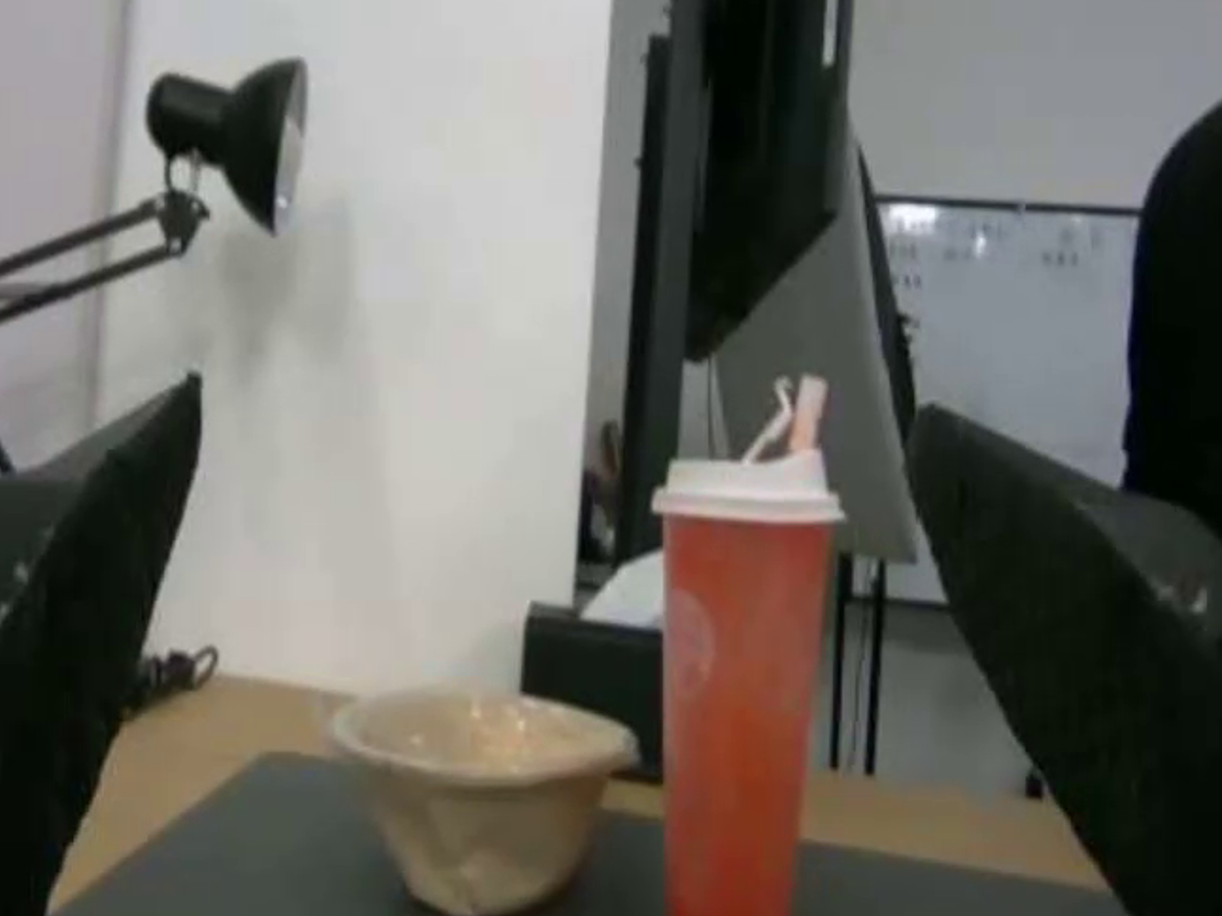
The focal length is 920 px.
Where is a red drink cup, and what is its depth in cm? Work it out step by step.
Pixel: (741, 726)
Edge pixels: (663, 697), (814, 693)
Apparent span = √((814 - 663)² + (697 - 693)²) = 151 px
Physical span ≈ 7.0 cm
Depth = focal length × physical span / apparent span = 920 × 7.0 / 151 = 42.6 cm
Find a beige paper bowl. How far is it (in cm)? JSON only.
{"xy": [486, 794], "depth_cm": 45.2}
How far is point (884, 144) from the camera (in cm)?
311.2
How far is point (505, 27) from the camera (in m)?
0.986
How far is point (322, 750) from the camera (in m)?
0.739
